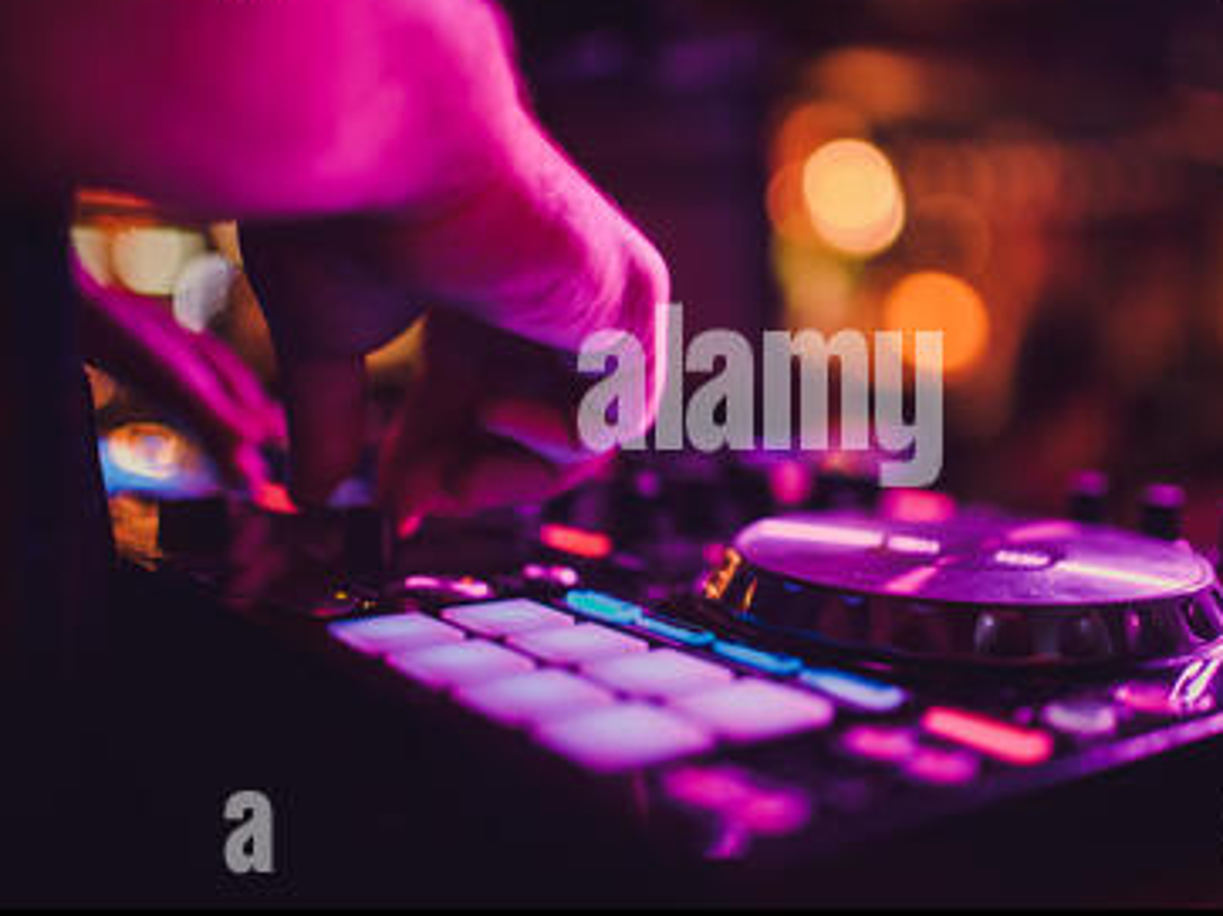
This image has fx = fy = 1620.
Measured end to end, the illuminated pad at (623, 738) is approximately 3.7cm.
The direct distance between the illuminated pad at (623, 738) and the turntable platter at (974, 589) works out to 12.0cm.
The z-distance from the camera to the illuminated pad at (623, 738) is 34.7cm.
